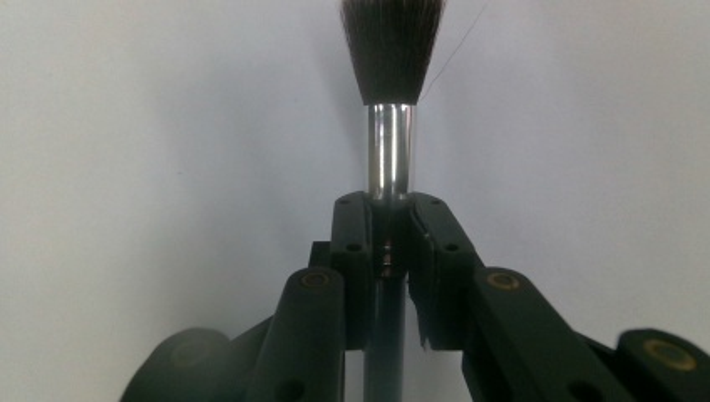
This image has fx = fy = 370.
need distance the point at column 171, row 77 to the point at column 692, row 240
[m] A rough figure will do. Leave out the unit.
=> 0.20
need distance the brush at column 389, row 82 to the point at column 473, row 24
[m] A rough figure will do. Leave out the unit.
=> 0.08
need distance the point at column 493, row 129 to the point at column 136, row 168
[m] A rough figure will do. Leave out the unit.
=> 0.14
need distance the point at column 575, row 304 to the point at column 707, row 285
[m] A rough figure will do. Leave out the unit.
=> 0.05
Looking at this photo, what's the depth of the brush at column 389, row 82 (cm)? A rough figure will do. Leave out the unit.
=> 7
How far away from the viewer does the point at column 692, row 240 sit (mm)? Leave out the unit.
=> 129
